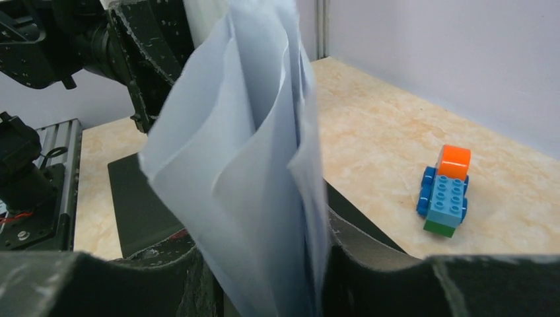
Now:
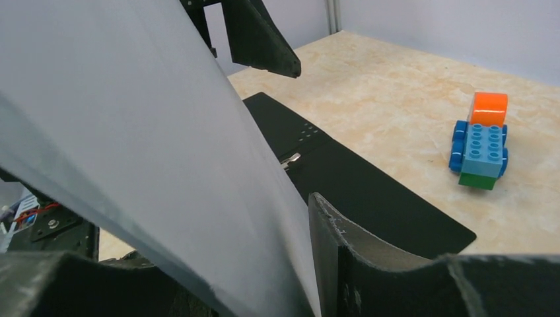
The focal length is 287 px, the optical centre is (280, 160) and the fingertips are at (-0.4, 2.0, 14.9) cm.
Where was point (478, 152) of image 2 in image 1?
[442, 203]
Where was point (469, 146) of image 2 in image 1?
[435, 196]
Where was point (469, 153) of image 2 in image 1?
[434, 204]
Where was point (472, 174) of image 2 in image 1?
[435, 222]
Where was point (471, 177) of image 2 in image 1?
[434, 225]
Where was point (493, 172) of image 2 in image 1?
[453, 223]
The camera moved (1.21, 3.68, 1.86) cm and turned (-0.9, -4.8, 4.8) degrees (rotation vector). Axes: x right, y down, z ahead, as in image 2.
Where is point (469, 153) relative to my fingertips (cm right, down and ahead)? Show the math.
In image 1: (434, 204)
Lens distortion: small
Corrected for the turn = (434, 204) rotated by (0.9, 4.8, -4.8) degrees = (469, 187)
Parallax in y = 187 - 153 = 34 px
Pixels from centre = 187 - 160 = 27 px
Depth = (focal length * move down - pixels from centre * move ahead) / parallax = (287 * 3.68 - 27 * 1.86) / 34 = (1056.16 - 50.22) / 34 = 1005.94 / 34 = 29.6 cm
Right of the camera ≈ 19.7 cm
Down from the camera ≈ -0.7 cm
Offset = (right, down, depth) - fingertips = (19.7, -0.7, 29.6) - (-0.4, 2.0, 14.9) = (20.1, -2.7, 14.7) cm
Between the fingers? no
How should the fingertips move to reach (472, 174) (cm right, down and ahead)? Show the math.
In image 1: (435, 222)
Lens distortion: small
Corrected for the turn = (435, 222) rotated by (0.9, 4.8, -4.8) degrees = (472, 206)
Parallax in y = 206 - 174 = 32 px
Pixels from centre = 206 - 160 = 46 px
Depth = (focal length * move down - pixels from centre * move ahead) / parallax = (287 * 3.68 - 46 * 1.86) / 32 = (1056.16 - 85.56) / 32 = 970.6 / 32 = 30.3 cm
Right of the camera ≈ 20.5 cm
Down from the camera ≈ 1.5 cm
Offset = (right, down, depth) - fingertips = (20.5, 1.5, 30.3) - (-0.4, 2.0, 14.9) = (20.9, -0.5, 15.4) cm
Between the fingers? no
